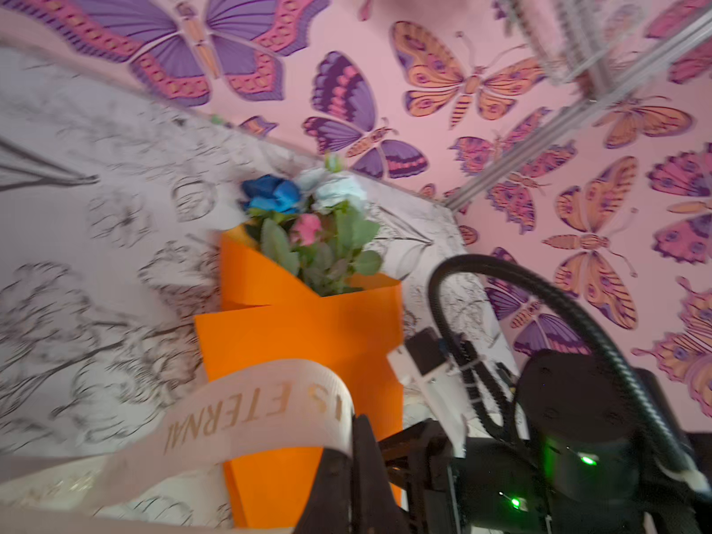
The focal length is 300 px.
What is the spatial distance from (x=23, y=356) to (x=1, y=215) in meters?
0.111

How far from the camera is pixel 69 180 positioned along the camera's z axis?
272mm

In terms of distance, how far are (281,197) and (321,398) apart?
31.6cm

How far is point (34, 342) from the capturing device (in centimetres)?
21.6

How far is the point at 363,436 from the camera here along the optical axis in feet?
0.267

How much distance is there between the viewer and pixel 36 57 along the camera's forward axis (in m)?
0.299

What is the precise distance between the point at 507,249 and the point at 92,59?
865mm

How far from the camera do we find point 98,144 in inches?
11.94

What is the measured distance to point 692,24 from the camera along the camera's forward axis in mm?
549

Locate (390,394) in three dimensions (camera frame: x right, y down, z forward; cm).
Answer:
(4.3, 15.4, 39.3)

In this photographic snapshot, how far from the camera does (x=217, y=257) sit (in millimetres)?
337

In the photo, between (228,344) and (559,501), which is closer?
(559,501)

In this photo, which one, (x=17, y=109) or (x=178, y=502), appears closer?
(x=178, y=502)

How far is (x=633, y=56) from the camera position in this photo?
1.969 ft

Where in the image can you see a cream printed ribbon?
[254, 412]

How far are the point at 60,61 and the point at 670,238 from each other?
98.1cm

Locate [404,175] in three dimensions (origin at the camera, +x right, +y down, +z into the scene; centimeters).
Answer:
(11.4, -20.9, 72.9)

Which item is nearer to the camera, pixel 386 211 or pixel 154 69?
pixel 154 69
